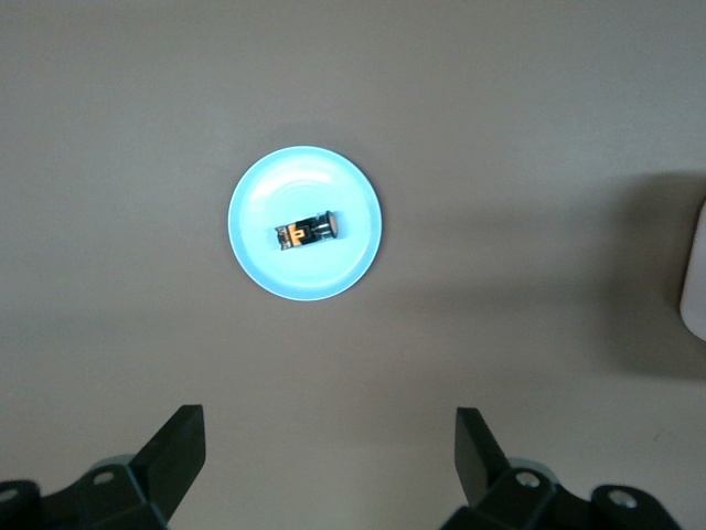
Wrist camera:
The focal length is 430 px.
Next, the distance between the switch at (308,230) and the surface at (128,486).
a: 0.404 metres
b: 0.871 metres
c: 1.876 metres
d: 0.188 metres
a

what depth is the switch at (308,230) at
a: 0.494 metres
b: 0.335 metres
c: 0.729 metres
a

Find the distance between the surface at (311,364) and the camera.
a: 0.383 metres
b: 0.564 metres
b

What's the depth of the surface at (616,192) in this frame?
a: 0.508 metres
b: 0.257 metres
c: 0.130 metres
a

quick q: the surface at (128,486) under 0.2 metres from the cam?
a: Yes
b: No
a

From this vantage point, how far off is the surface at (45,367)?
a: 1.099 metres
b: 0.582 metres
b

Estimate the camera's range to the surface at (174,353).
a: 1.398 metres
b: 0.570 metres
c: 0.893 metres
b

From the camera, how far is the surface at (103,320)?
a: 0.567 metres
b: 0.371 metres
a

